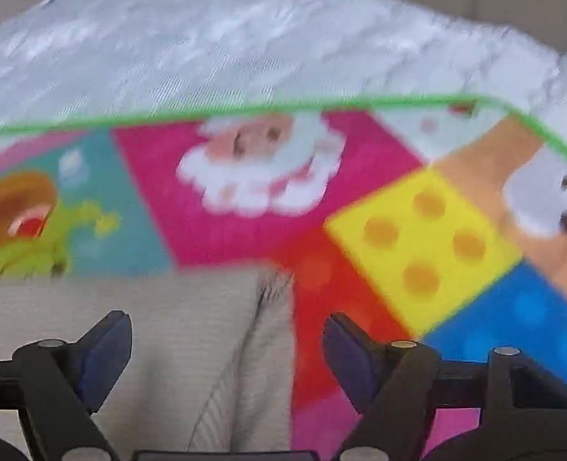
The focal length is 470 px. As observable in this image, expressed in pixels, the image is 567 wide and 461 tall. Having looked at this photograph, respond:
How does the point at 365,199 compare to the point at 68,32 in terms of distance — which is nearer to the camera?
the point at 365,199

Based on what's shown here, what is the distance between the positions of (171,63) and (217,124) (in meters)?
0.140

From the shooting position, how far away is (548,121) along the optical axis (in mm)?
349

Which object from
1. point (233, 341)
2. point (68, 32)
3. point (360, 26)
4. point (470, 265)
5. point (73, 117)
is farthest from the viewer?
point (68, 32)

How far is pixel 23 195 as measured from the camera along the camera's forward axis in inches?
13.32

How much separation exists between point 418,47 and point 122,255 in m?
0.357

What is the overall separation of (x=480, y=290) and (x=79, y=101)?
15.68 inches

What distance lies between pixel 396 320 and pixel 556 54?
387 mm

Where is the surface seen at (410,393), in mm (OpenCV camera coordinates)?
(23, 28, 78)

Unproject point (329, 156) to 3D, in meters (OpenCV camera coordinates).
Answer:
(0.034, -0.053, 0.338)

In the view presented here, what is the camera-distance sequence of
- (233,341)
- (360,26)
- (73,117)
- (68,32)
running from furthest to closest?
1. (68,32)
2. (360,26)
3. (73,117)
4. (233,341)

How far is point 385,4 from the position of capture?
0.516 m

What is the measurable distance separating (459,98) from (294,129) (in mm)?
147

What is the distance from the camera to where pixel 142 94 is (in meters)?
0.428

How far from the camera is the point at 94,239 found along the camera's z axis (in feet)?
1.002

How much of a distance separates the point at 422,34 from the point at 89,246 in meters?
0.398

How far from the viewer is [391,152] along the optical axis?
337mm

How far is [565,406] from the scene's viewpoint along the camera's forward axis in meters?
0.073

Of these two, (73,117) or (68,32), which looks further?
(68,32)

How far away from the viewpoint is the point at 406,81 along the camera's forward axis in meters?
0.408

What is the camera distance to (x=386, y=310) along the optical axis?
0.258 meters

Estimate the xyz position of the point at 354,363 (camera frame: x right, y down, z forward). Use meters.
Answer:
(0.017, 0.031, 0.108)
